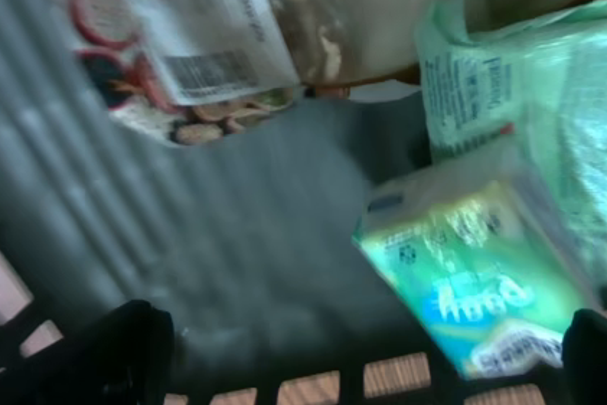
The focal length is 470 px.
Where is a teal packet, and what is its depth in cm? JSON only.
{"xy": [463, 237], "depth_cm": 12.6}
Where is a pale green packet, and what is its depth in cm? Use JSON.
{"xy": [568, 77], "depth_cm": 12.3}
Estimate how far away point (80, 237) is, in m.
0.19
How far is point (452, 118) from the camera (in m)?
0.14
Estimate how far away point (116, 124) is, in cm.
17.0
